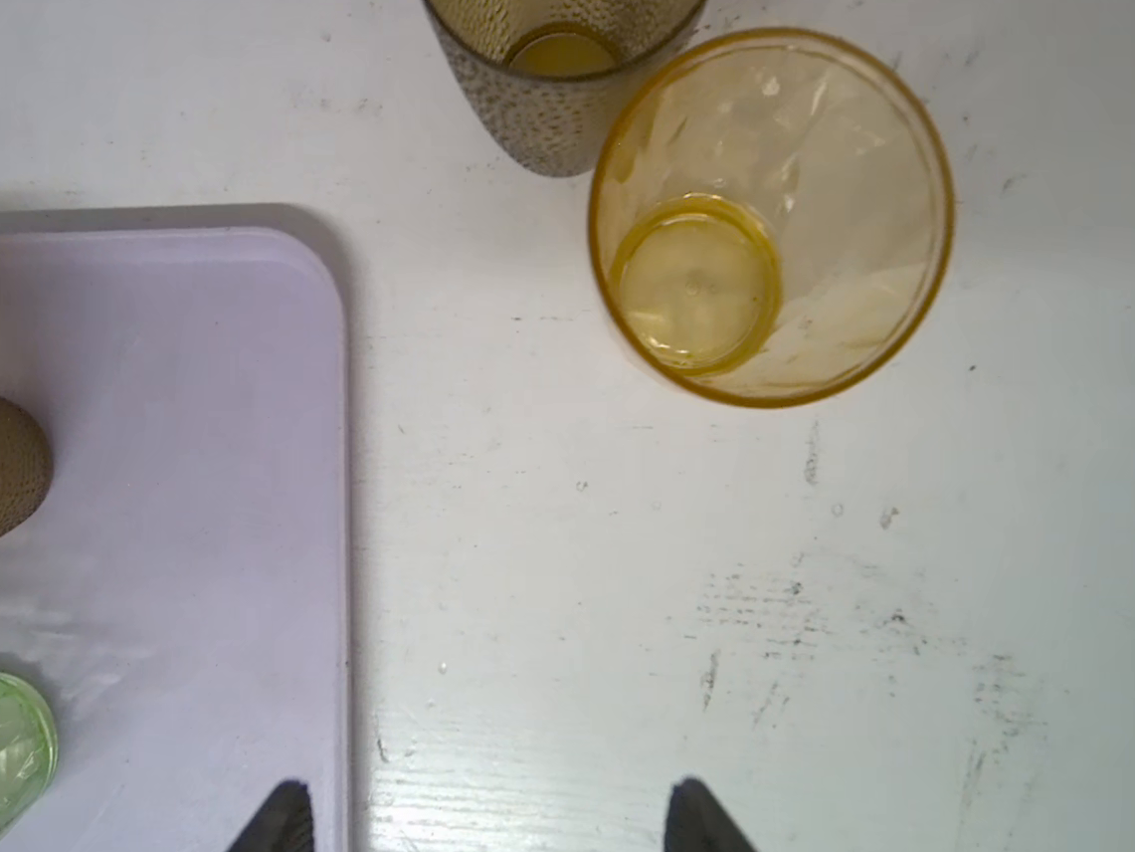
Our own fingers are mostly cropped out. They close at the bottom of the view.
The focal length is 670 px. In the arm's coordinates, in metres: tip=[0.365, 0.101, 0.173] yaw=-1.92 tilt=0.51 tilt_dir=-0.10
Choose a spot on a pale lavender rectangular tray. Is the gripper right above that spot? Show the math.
Pale lavender rectangular tray: pixel (159, 596)
Where the gripper would land: (541, 584)
Gap right in the picture ≈ -0.148 m
Gap up in the picture ≈ -0.006 m
Picture right, in the arm's axes = (cos(yaw), sin(yaw)) = (cos(-1.92), sin(-1.92)) = (-0.342, -0.940)
Picture up, in the arm's axes = (-sin(yaw), cos(yaw)) = (0.940, -0.342)
Move = gap right × picture right + gap up × picture up = -0.148 × (-0.342, -0.940) + (-0.006) × (0.940, -0.342) = (0.045, 0.141) m
New position = tip + move = (0.365, 0.101) + (0.045, 0.141) = (0.410, 0.242) m
Distance to move = √(0.045² + 0.141²) = 0.148 m
Lined up (within 0.02 m)? 0.148 ≥ 0.02, so no
